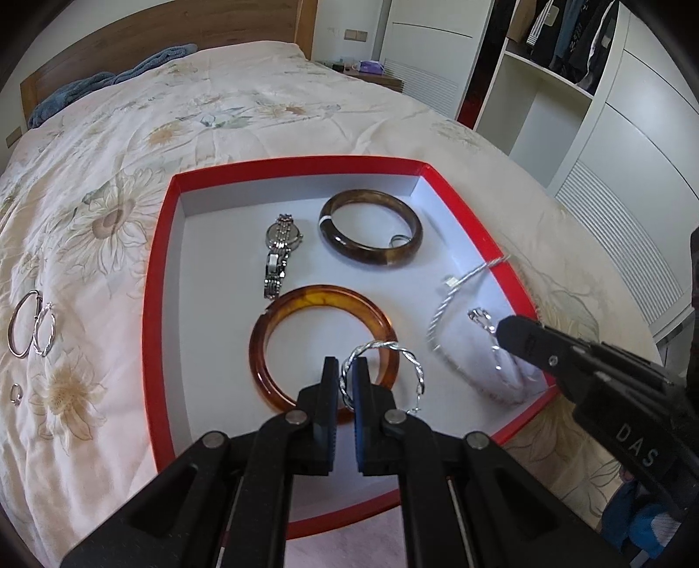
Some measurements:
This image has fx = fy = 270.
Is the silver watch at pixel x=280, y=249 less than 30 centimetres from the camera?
yes
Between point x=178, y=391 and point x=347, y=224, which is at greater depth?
point x=347, y=224
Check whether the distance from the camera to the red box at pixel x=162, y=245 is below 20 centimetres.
yes
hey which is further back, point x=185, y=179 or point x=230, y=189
point x=230, y=189
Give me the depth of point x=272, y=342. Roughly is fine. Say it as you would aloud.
thirteen centimetres
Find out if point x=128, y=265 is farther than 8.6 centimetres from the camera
yes
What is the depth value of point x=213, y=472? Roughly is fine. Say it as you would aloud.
five centimetres
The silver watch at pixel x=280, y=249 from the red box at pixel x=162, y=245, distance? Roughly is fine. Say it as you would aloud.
seven centimetres
